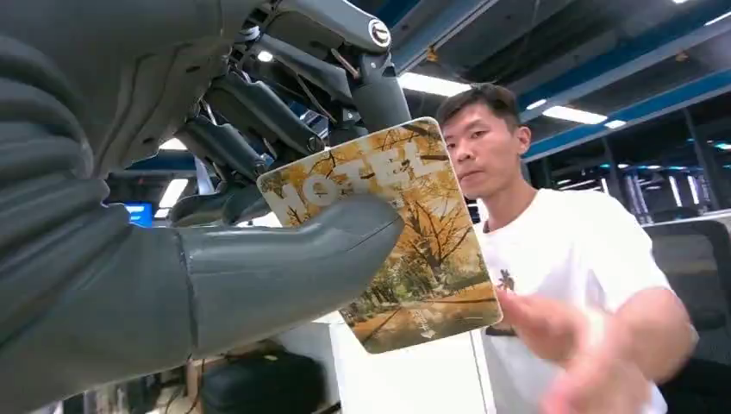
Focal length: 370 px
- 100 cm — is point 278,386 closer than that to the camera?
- Yes.
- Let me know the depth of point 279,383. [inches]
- Looks like 30.5 in.
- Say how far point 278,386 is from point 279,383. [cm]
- roughly 0.7 cm
